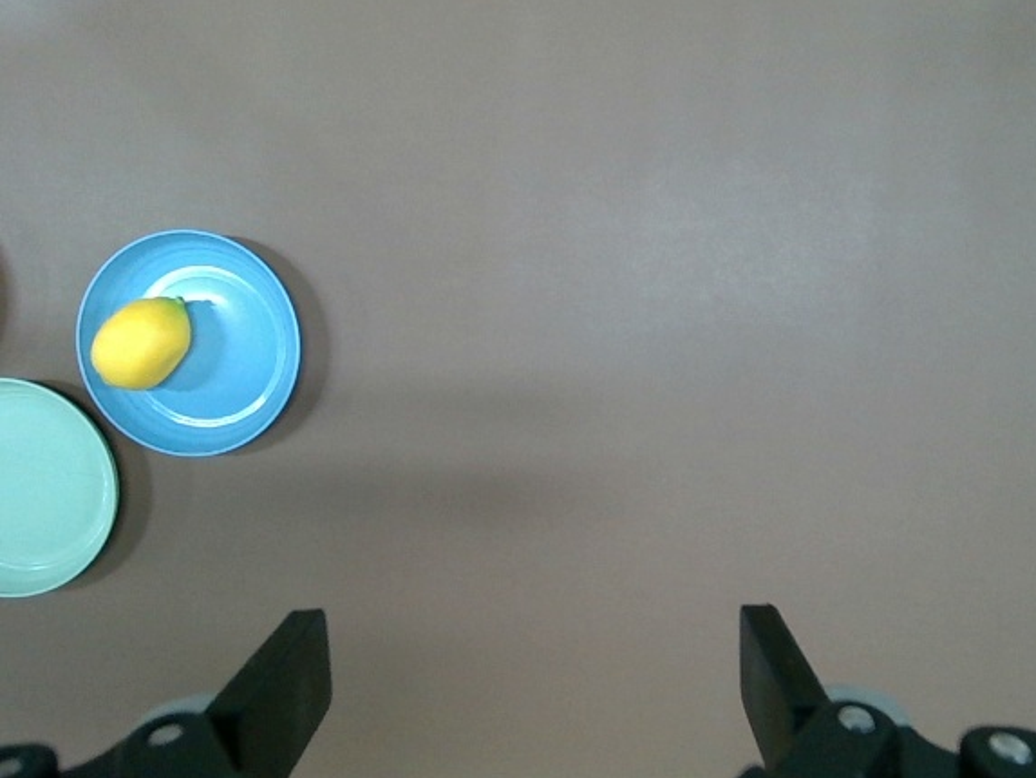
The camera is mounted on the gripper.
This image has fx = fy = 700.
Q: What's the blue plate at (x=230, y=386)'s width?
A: roughly 19.9 centimeters
